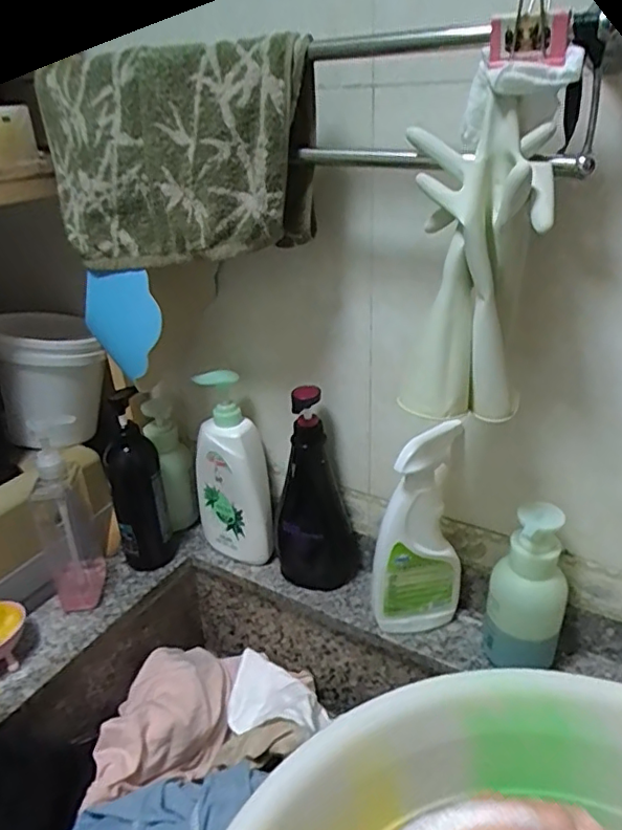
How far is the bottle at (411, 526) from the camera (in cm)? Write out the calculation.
Edges: (419, 434), (416, 633)
Actual size ≈ 22.1 cm
Size in pixels = √((419 - 416)² + (633 - 434)²) = 199 px
Focal length ≈ 600 px
Depth = focal length × actual size / size in pixels = 600 × 22.1 / 199 = 66.6 cm
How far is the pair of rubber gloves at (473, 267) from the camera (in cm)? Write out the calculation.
Edges: (490, 92), (479, 420)
Actual size ≈ 25.6 cm
Size in pixels = √((490 - 479)² + (420 - 92)²) = 328 px
Depth = focal length × actual size / size in pixels = 600 × 25.6 / 328 = 46.8 cm
